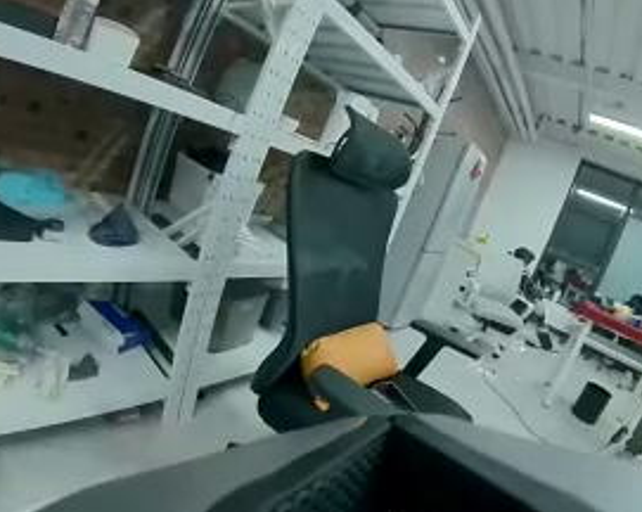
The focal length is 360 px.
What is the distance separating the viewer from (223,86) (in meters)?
1.312

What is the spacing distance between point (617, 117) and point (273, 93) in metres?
3.808

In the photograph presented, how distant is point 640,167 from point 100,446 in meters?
5.402

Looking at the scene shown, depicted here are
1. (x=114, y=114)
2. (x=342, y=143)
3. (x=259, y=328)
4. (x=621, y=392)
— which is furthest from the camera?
(x=621, y=392)

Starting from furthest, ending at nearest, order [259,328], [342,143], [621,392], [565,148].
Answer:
[565,148] → [621,392] → [259,328] → [342,143]

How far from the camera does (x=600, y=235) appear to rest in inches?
144.36

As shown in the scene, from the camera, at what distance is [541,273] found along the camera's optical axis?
4.083 m

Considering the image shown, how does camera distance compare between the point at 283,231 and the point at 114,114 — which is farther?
the point at 283,231

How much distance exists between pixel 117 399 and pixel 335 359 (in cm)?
63.8

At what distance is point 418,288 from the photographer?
97.29 inches

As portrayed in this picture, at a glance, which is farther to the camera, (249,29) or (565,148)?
(565,148)

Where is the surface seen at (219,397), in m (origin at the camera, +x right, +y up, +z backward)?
(-0.397, -0.540, -1.335)

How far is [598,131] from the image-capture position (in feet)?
11.177

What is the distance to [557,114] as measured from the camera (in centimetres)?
356.5

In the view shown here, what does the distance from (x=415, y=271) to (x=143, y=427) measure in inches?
71.72

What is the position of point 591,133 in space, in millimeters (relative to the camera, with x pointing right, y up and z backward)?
(3378, 1534, -3581)

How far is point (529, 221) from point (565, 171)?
2.642 ft

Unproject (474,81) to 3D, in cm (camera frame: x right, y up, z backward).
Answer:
(146.8, 170.4, -302.7)

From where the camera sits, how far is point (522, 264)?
272.4 centimetres

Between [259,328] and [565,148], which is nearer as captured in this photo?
[259,328]

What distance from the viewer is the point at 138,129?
1272mm

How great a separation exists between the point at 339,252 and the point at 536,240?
162.25 inches

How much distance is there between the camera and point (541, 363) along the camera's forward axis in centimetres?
272.4
